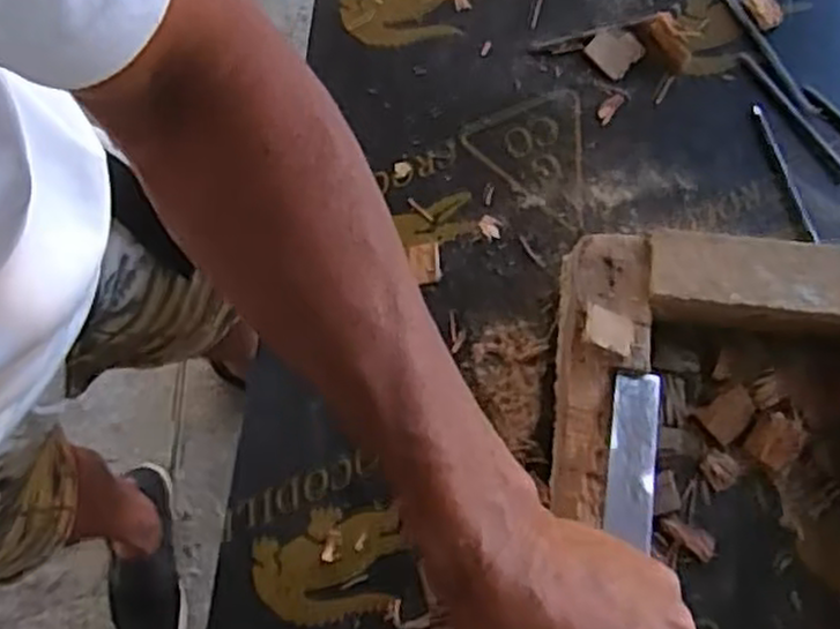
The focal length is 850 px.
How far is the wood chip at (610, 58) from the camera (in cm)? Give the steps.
Endpoints: (594, 34), (632, 66)
Actual size ≈ 3.1 cm
Size in pixels = √((632 − 594)² + (66 − 34)²) = 50 px
Depth = focal length × actual size ÷ size in pixels = 850 × 3.1 ÷ 50 = 52.7 cm
